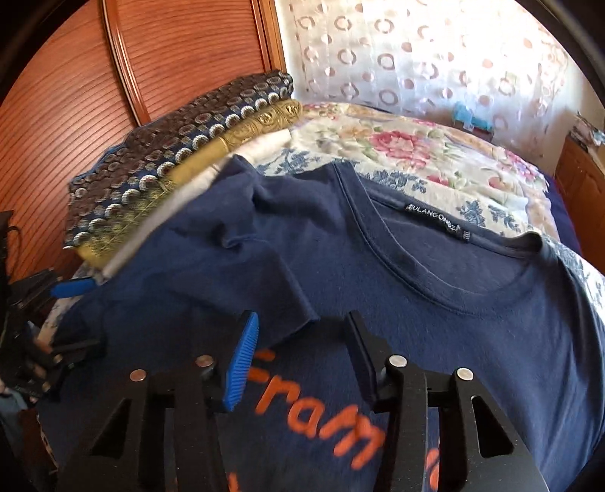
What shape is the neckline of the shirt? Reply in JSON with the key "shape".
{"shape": "round"}
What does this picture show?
A navy blue T-shirt with orange lettering lies on a bed with a floral cover, with black robot grippers reaching in from the edges.
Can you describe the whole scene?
A dark blue T-shirt with orange lettering is spread on a bed, with one sleeve folded over its front, and black gripper jaws are in the foreground. Folded patterned fabrics, one with a gold border, lie on the left next to reddish-brown wood paneling. Behind the bed hangs a pale, light-filled curtain with a pattern of rings and dots.
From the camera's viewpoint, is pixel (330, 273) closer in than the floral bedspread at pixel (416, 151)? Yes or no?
Yes.
